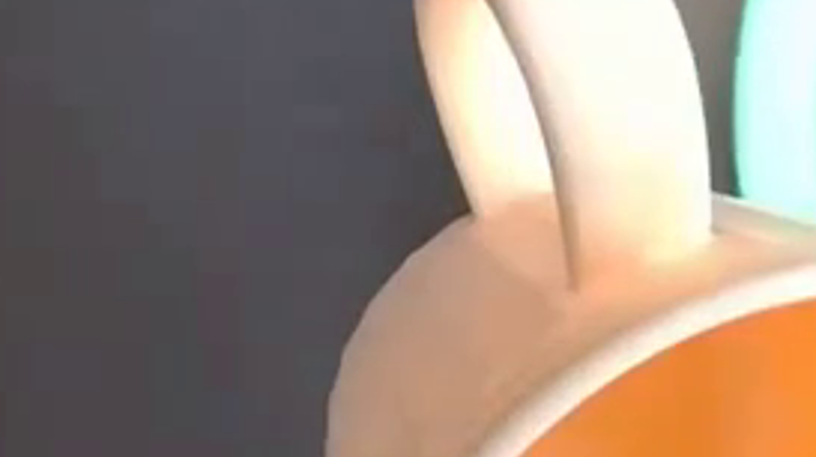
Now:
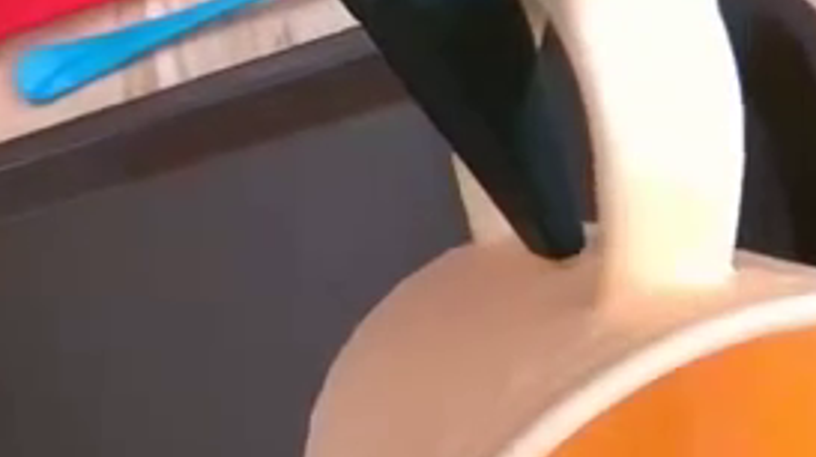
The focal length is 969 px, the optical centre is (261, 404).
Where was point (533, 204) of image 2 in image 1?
moved
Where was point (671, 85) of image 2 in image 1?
moved
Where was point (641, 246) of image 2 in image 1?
moved
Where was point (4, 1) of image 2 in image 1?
out of view
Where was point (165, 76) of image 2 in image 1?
out of view
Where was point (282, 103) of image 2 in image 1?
out of view
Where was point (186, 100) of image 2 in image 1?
out of view
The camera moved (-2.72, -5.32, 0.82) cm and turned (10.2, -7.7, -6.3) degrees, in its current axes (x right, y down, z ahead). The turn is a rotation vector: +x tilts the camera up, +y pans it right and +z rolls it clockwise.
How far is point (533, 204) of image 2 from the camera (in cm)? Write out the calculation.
Same point in image 1: it moved, so can't triangulate
Depth ≈ 10.1 cm
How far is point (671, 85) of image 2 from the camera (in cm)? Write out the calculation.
Same point in image 1: it moved, so can't triangulate
Depth ≈ 8.0 cm
